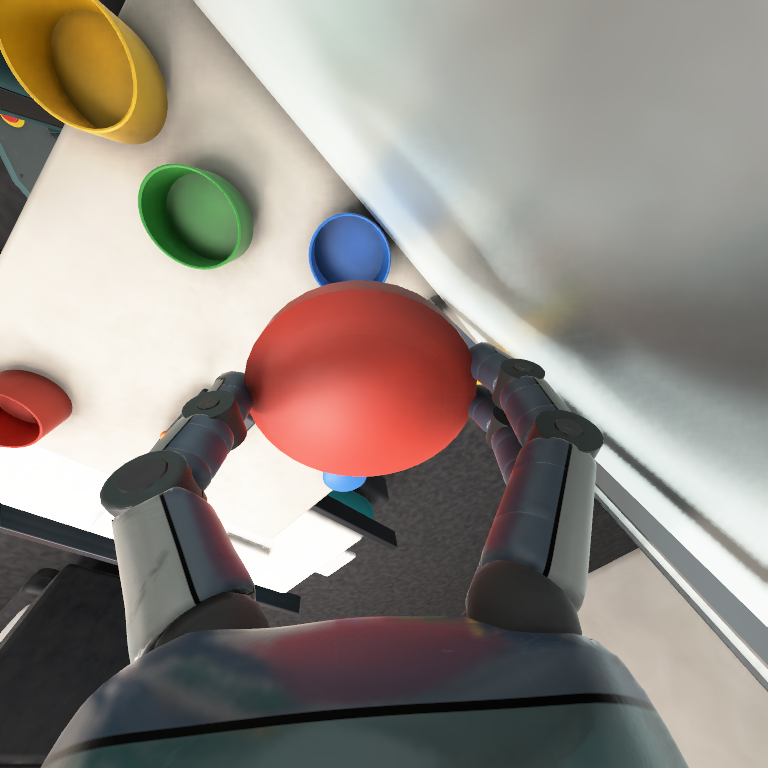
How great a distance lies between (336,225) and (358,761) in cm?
43.5

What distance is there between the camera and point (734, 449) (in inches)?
2.42

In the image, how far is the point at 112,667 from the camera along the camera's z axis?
1.487 m

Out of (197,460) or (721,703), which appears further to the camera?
(721,703)

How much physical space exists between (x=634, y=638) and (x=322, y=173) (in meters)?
3.734

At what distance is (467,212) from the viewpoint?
0.089 metres

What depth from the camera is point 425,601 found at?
2672 mm

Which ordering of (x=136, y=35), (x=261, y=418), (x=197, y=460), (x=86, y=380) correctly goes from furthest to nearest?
(x=86, y=380), (x=136, y=35), (x=261, y=418), (x=197, y=460)

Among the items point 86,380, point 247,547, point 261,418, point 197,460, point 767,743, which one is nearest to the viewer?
point 197,460

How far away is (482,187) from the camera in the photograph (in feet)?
0.226

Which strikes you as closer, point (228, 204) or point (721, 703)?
point (228, 204)

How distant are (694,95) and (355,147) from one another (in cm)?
17.1

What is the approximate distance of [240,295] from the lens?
415 millimetres

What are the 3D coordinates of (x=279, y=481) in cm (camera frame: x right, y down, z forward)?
(-21.4, 20.0, 60.4)

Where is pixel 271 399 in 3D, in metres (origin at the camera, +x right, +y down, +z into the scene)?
(-0.041, 0.006, 0.107)

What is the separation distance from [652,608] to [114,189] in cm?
386.1

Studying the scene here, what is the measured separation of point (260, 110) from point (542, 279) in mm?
405

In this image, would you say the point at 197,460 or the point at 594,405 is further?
the point at 594,405

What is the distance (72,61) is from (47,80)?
0.031 m

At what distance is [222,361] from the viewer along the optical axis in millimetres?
460

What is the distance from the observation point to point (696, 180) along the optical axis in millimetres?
29

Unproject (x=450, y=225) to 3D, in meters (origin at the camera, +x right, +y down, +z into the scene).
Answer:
(0.026, -0.062, 0.115)

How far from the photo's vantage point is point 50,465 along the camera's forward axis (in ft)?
2.884
